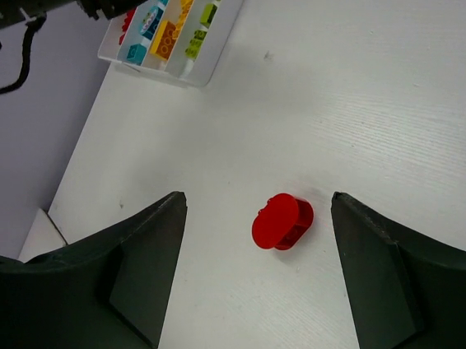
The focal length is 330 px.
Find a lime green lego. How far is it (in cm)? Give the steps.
Location: (209, 10)
Edges: (203, 25), (212, 4)
Apparent size = sqrt((212 - 203)^2 + (25 - 4)^2) = 23 px
Real size ≈ 3.4 cm
Depth = focal length * real size / apparent size = 330 * 3.4 / 23 = 48.8 cm
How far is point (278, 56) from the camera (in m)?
0.425
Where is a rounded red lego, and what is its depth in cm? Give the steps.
Location: (285, 220)
Edges: (259, 247), (301, 199)
Apparent size = sqrt((301 - 259)^2 + (247 - 199)^2) = 64 px
Real size ≈ 6.4 cm
Depth = focal length * real size / apparent size = 330 * 6.4 / 64 = 33.0 cm
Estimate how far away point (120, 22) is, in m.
0.705
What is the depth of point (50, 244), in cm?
67.9
